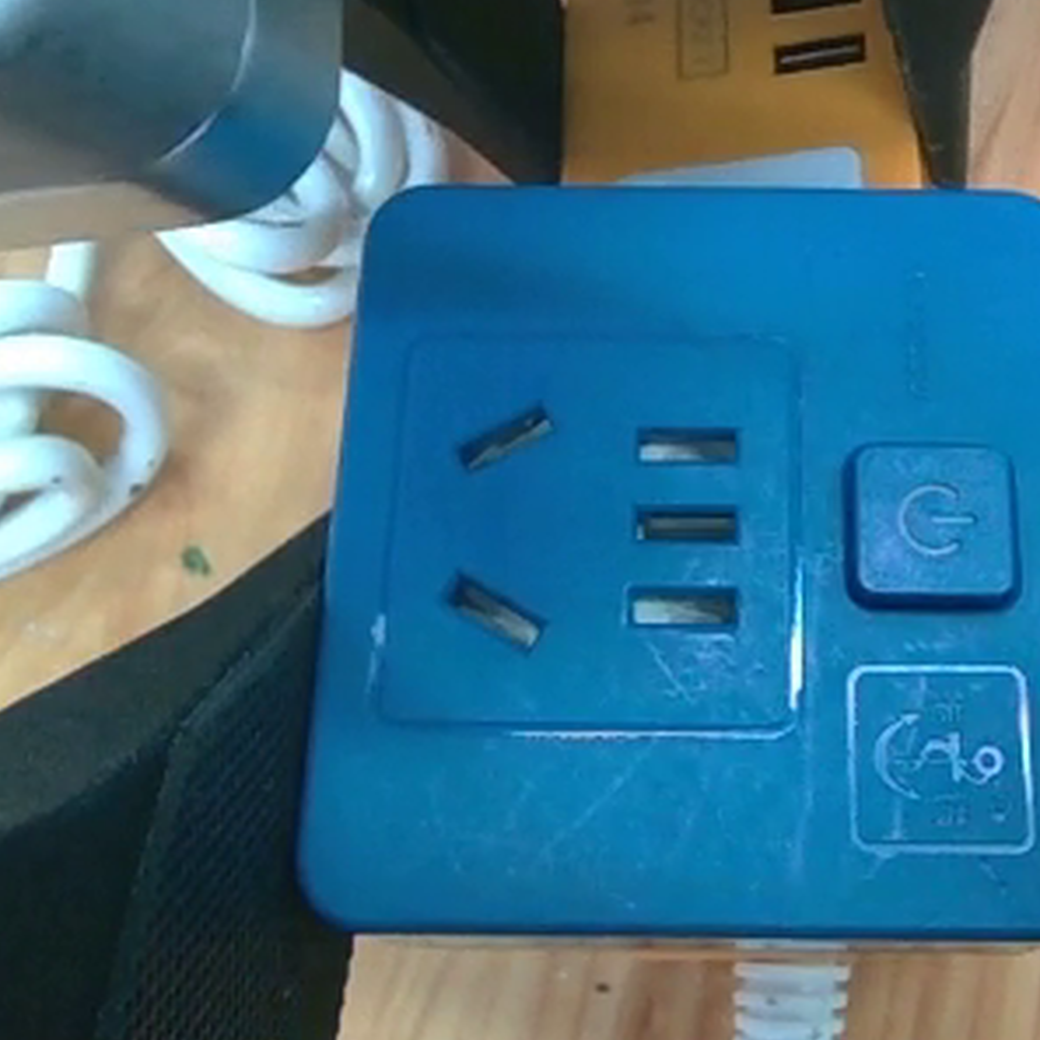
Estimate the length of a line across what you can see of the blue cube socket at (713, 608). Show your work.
True span ≈ 5.7 cm
Edge pixels: (709, 938), (719, 195)
Span in pixels = √((719 - 709)² + (938 - 195)²) = 743 px
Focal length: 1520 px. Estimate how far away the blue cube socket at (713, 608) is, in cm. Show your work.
Depth = focal length · true span / span in pixels = 1520 · 5.7 / 743 = 11.7 cm
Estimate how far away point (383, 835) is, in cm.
10.6
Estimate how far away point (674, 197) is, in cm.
12.6
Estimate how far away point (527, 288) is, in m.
0.123
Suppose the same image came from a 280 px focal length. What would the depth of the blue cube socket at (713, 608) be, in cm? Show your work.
Depth = focal length · true span / span in pixels = 280 · 5.7 / 743 = 2.1 cm
